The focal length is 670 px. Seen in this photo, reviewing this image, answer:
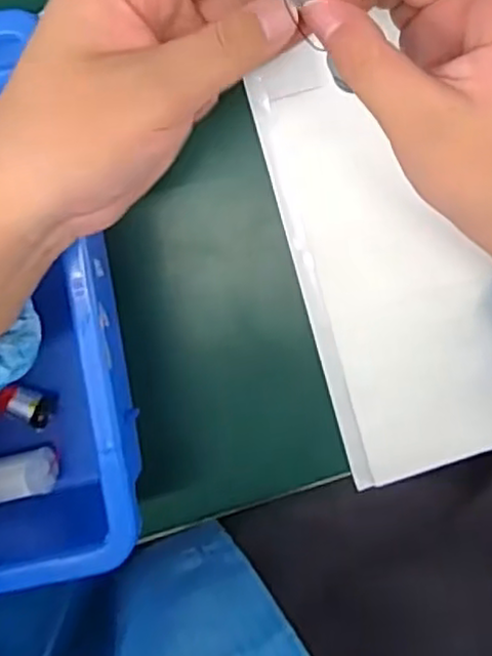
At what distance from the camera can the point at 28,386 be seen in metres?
0.377

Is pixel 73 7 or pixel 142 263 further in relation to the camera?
pixel 142 263

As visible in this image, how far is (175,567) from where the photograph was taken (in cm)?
36.7

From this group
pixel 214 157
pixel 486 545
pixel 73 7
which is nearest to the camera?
pixel 73 7

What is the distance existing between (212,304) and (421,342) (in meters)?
0.113

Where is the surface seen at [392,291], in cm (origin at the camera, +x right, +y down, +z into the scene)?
(7.8, -2.0, 35.8)

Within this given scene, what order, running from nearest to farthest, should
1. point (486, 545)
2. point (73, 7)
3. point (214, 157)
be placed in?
1. point (73, 7)
2. point (486, 545)
3. point (214, 157)

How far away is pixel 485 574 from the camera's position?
302mm

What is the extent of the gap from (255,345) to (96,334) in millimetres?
93

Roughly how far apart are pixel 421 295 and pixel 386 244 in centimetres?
3.3

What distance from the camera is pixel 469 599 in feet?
0.962

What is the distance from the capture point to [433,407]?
0.370m

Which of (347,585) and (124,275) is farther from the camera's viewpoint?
(124,275)

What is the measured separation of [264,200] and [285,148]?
0.029m

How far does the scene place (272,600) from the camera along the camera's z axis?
1.054 feet

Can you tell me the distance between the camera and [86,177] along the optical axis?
0.763ft

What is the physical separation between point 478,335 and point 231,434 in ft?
0.466

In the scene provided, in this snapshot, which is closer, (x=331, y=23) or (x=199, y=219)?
(x=331, y=23)

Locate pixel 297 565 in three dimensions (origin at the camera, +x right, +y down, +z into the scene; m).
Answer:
(0.027, 0.099, 0.342)

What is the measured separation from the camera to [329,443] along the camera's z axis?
1.255 ft

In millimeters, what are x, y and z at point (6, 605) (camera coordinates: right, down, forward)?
(-115, 130, 423)

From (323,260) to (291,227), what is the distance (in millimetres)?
24

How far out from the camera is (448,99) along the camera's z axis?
0.744ft
